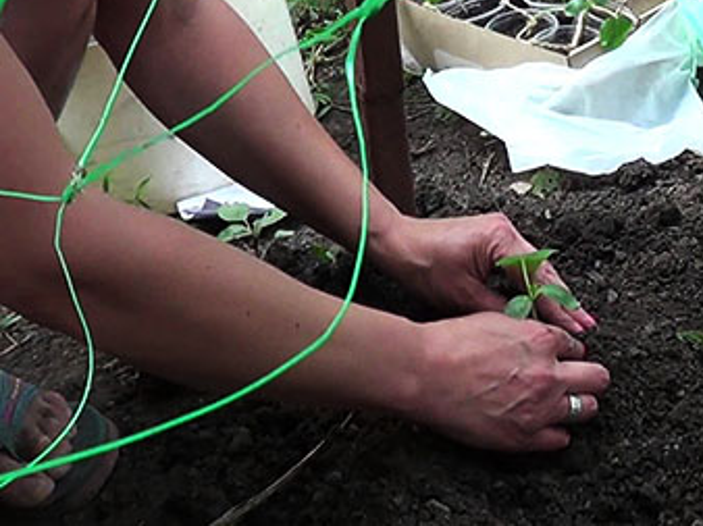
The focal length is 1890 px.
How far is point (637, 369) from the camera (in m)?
1.54
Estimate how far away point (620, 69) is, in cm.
200.2
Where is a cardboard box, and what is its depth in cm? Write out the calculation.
Pixel: (493, 46)
Opposite edges: (402, 34), (666, 1)
Span in pixels = √((666 - 402)² + (34 - 1)²) = 266 px
Actual span ≈ 29.7 cm
Depth = focal length × actual span / span in pixels = 1890 × 29.7 / 266 = 211.0 cm
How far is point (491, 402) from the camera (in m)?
1.43
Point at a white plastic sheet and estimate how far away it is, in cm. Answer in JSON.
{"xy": [558, 94], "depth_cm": 198.0}
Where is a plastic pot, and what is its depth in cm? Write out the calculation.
Pixel: (523, 23)
Opposite edges: (487, 25), (558, 21)
Span in pixels = √((558 - 487)² + (25 - 21)²) = 71 px
Actual span ≈ 8.0 cm
Depth = focal length × actual span / span in pixels = 1890 × 8.0 / 71 = 213.0 cm
